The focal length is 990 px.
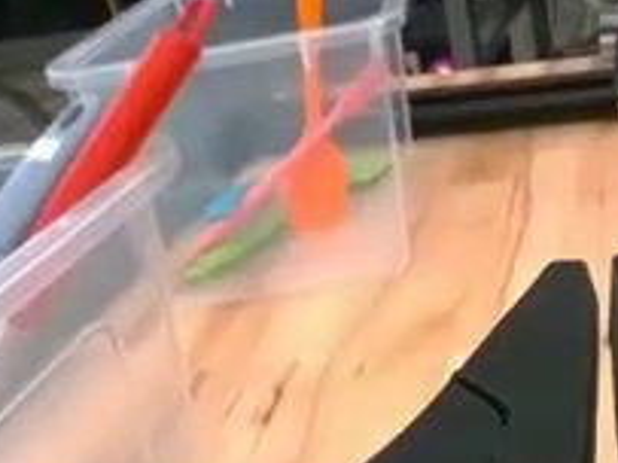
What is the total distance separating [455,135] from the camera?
0.769 meters

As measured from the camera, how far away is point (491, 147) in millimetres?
729

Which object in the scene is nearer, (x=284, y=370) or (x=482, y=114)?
(x=284, y=370)

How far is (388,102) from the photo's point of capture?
0.525 metres

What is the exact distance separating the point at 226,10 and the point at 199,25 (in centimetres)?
37.7

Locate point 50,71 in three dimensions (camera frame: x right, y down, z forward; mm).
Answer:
(-131, -84, 544)

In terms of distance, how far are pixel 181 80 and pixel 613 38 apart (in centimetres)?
55.3

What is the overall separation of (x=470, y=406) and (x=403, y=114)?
0.508 m

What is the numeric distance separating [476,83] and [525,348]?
76.9 cm

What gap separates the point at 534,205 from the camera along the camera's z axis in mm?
611

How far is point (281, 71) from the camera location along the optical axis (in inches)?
20.08

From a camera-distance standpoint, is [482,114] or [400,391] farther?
[482,114]

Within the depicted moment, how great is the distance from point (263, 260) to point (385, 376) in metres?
0.128

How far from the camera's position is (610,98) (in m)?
0.725

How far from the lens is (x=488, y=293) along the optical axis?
1.725 ft

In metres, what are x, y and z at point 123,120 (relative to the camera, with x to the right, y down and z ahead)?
(-0.063, -0.040, 0.365)

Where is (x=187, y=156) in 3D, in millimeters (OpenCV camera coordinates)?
(-61, -40, 543)

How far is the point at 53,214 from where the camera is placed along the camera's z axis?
0.358 metres

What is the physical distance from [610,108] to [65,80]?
1.329 feet

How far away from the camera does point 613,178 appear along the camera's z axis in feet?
2.040
